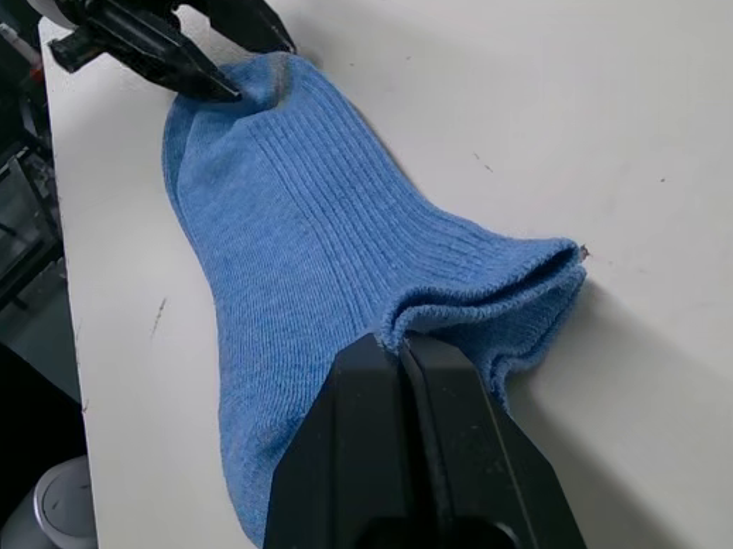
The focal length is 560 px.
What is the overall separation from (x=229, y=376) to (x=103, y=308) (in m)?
0.10

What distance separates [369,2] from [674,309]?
20.4 cm

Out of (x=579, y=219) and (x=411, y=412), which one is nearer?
(x=411, y=412)

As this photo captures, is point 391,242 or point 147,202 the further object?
point 147,202

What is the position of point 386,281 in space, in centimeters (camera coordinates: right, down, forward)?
(0.5, 0.2, 15.0)

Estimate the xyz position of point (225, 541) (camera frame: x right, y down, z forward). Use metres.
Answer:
(-0.038, 0.071, 0.143)

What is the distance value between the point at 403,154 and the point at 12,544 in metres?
0.33

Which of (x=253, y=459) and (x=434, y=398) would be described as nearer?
(x=434, y=398)

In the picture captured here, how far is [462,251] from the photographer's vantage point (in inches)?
5.43

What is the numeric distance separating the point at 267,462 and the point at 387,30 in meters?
0.19

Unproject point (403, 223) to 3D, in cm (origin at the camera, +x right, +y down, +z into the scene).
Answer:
(1.0, -1.4, 16.1)

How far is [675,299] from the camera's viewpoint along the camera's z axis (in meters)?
0.12

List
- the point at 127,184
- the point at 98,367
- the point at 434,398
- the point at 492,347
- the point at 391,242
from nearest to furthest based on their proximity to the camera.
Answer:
the point at 434,398, the point at 492,347, the point at 391,242, the point at 98,367, the point at 127,184

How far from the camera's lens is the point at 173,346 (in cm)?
19.7

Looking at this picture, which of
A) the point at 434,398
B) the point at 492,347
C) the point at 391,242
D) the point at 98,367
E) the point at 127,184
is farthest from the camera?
the point at 127,184

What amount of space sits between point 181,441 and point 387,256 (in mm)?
87

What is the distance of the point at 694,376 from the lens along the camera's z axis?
11.4 cm

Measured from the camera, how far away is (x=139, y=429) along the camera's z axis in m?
0.18

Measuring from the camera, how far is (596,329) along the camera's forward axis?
0.414ft

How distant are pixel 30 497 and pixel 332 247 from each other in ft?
0.96

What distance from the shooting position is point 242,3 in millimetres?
247

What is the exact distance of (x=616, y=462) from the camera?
4.37 inches

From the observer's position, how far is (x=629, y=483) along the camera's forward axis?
0.11m
